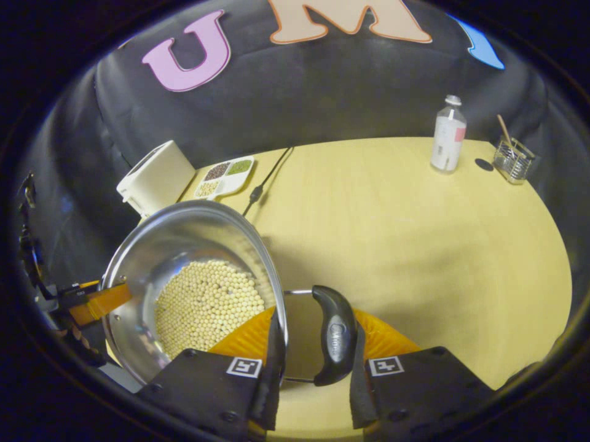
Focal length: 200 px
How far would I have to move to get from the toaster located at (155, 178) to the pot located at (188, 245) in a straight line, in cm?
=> They're about 33.5 cm apart.
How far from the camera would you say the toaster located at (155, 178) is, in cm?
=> About 40.9 cm from the camera.
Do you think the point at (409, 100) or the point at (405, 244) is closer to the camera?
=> Looks like the point at (405, 244).
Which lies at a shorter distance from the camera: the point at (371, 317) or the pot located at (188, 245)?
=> The point at (371, 317) is closest.
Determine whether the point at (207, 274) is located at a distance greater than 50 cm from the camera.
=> no
